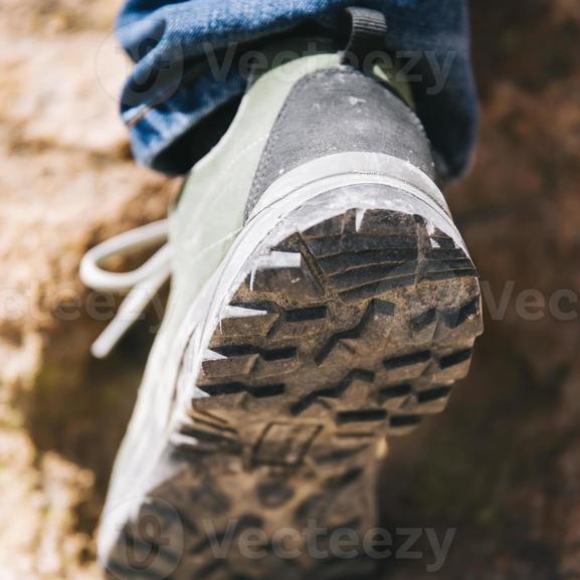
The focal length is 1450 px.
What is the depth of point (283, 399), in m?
0.478
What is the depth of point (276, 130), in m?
0.481
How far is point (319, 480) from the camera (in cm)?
55.0
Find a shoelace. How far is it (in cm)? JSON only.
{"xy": [128, 280], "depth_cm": 61.3}
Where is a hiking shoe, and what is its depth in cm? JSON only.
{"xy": [287, 347], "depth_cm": 45.8}
